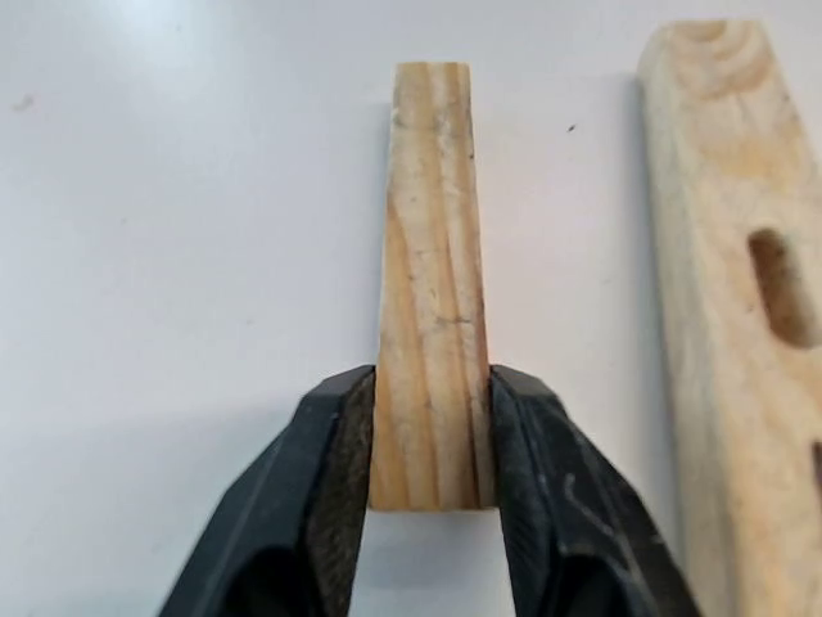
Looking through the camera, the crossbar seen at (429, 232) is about 4.2 inches away.
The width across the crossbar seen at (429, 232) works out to 1.0 inches.
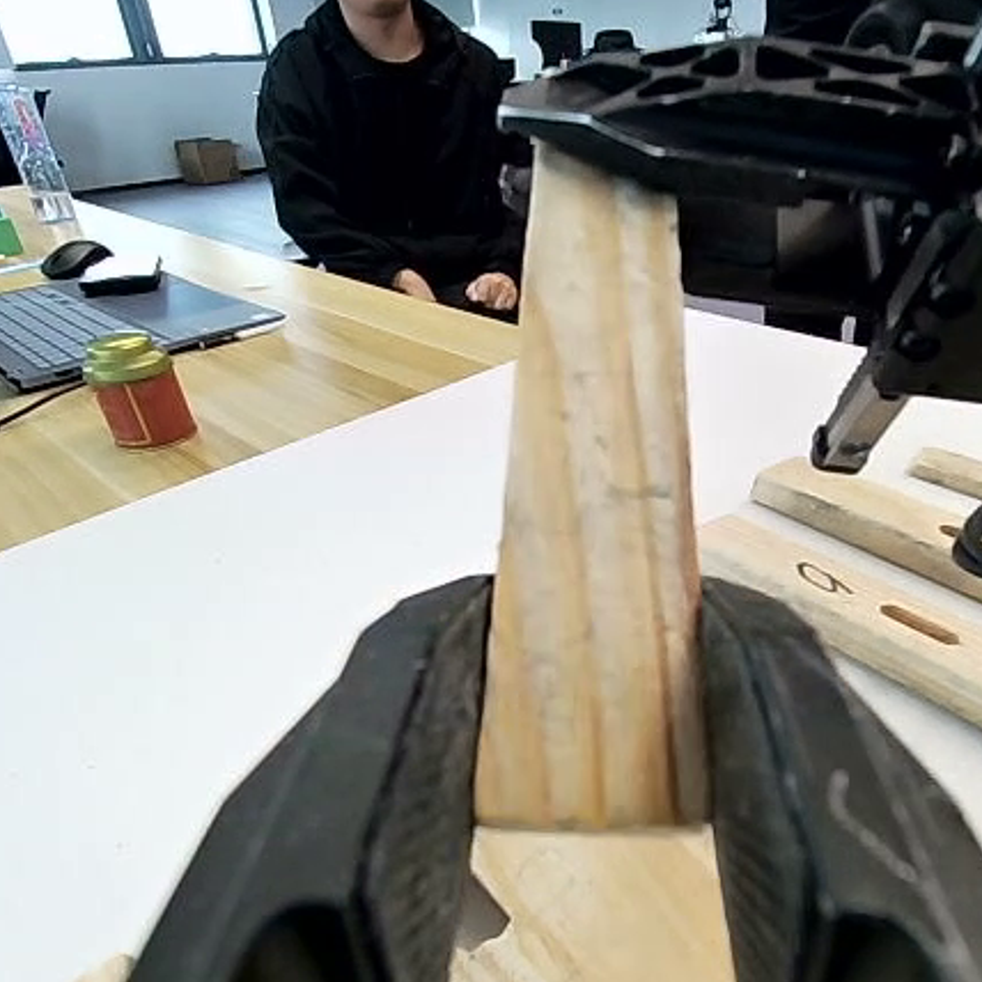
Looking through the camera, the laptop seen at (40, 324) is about 27.1 inches away.
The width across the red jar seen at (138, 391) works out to 2.1 inches.
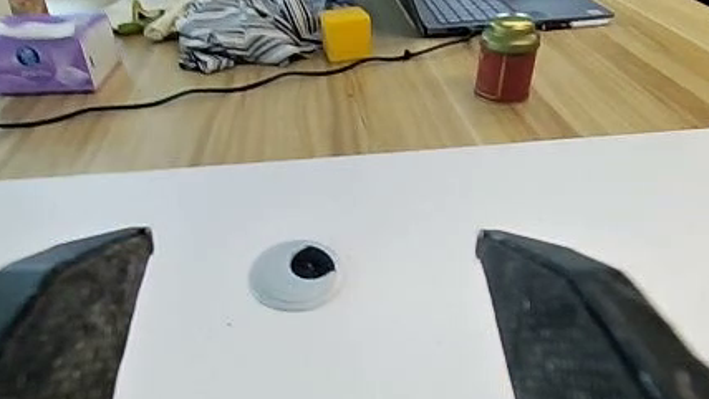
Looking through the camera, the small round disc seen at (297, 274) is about 12.4 inches away.
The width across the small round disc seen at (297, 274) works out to 2.2 inches.
